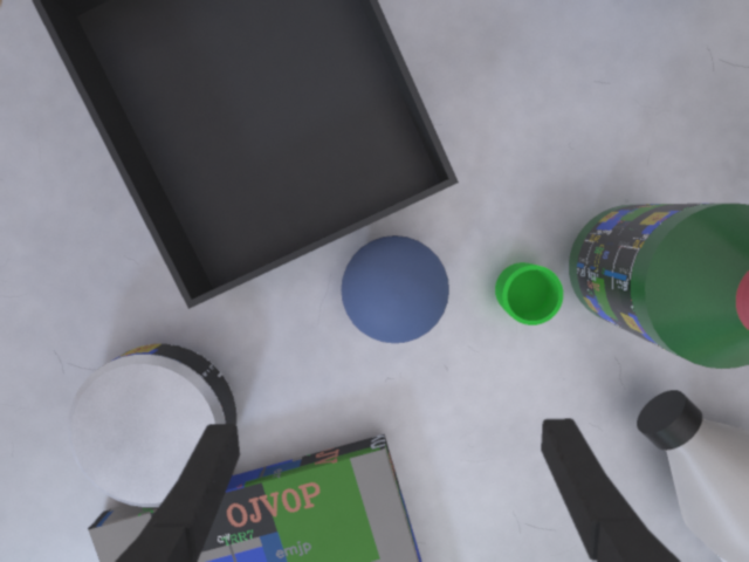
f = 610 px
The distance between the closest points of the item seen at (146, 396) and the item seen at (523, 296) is 16.0 cm.
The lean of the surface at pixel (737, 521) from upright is 50°.
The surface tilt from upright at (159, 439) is 90°.
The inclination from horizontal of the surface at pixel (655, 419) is 90°.
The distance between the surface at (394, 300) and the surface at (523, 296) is 9.1 cm.
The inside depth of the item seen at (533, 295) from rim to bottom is 2.0 cm.
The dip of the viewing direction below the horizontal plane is 83°.
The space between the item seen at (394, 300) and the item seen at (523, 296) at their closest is 2.9 cm.
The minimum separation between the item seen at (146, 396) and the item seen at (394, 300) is 8.3 cm.
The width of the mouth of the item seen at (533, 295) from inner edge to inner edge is 2.8 cm.
